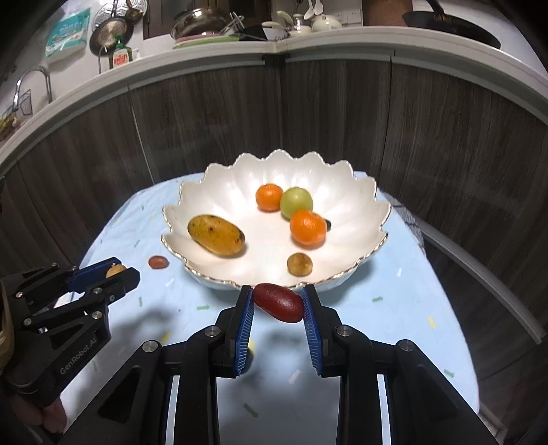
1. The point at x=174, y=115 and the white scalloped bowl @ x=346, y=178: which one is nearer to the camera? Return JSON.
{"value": "white scalloped bowl @ x=346, y=178"}
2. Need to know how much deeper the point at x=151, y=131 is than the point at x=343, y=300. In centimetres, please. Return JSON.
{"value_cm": 21.9}
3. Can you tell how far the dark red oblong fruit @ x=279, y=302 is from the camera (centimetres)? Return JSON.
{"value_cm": 11.1}
